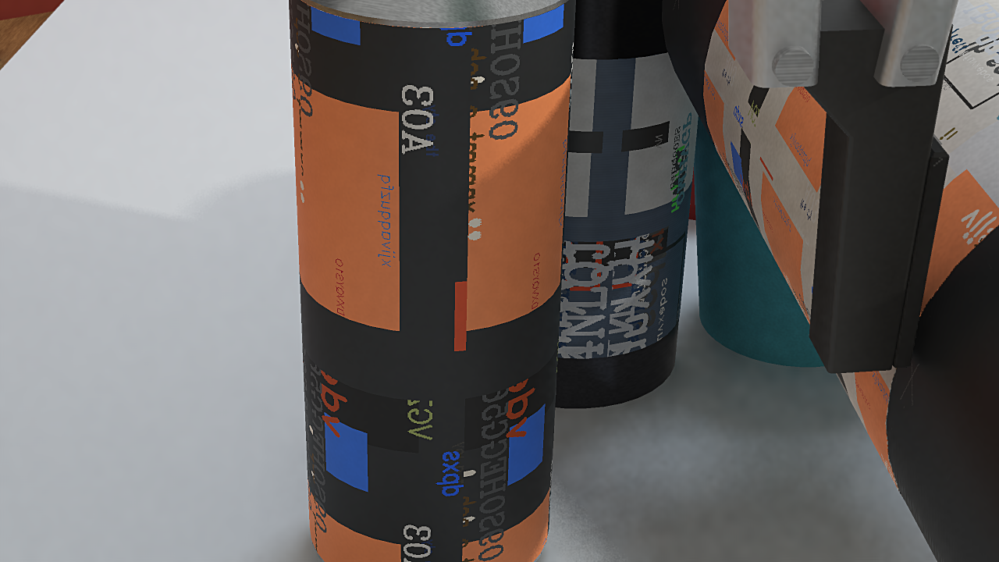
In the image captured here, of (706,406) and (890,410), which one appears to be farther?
(706,406)

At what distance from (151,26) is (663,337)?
0.330 m

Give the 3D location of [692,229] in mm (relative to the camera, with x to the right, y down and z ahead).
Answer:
(61, -16, 491)

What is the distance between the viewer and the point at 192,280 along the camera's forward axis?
45.2 cm

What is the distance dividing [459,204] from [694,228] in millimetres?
222

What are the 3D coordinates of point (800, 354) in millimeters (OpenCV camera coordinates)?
(81, 20, 416)

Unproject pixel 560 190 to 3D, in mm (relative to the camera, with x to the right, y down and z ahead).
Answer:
(12, -17, 298)

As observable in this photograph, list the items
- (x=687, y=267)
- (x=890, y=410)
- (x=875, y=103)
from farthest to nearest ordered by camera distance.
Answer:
(x=687, y=267), (x=890, y=410), (x=875, y=103)

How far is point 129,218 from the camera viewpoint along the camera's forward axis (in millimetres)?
487

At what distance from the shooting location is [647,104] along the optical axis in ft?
1.186

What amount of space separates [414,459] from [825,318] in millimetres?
121

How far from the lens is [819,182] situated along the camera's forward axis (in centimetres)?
24.7

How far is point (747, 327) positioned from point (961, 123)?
0.198 meters

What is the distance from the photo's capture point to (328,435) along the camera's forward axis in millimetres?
314

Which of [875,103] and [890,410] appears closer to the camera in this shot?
[875,103]

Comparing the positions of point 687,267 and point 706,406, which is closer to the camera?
point 706,406

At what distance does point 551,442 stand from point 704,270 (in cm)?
11.2

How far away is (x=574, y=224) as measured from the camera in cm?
37.2

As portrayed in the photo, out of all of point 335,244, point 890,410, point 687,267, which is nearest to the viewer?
point 890,410

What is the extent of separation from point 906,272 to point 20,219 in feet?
1.147

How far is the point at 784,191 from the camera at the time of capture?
0.260m

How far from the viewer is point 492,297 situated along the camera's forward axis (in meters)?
0.292

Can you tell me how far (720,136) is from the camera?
30.2 cm
